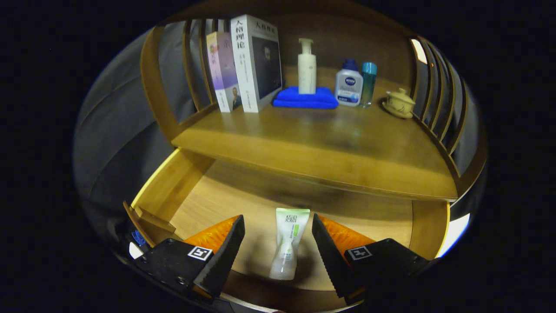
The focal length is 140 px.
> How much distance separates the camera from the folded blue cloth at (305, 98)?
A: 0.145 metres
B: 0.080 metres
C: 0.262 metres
C
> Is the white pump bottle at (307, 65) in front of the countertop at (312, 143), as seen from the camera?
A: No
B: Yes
A
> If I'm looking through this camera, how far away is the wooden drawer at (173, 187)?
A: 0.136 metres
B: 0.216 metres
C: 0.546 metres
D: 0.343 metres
B
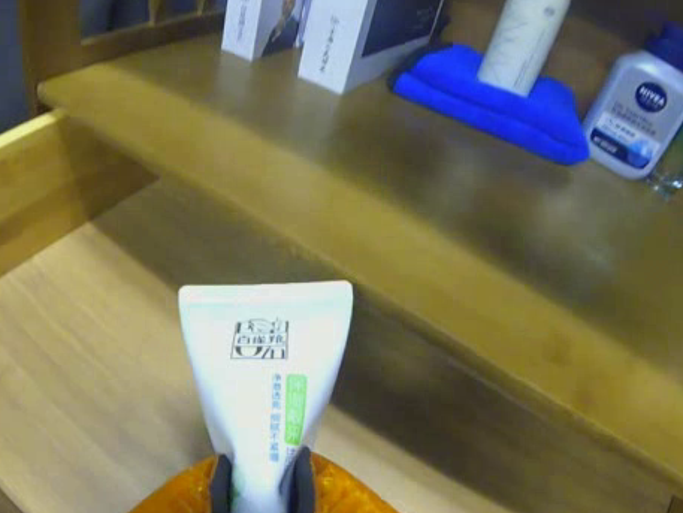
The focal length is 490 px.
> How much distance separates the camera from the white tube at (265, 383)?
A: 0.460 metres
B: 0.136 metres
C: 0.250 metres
B
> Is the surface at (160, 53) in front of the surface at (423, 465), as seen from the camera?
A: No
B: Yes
A
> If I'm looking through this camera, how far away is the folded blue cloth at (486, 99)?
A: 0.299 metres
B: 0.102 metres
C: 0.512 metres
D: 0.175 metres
A
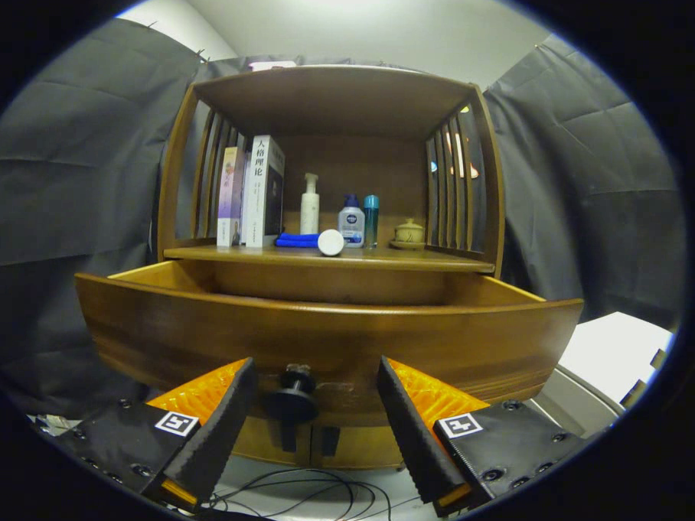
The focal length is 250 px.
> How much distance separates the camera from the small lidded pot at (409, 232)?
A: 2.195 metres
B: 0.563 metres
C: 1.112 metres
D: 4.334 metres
B
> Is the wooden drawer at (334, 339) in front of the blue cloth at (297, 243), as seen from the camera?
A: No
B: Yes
B
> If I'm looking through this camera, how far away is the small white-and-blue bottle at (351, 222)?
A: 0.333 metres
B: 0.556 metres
B
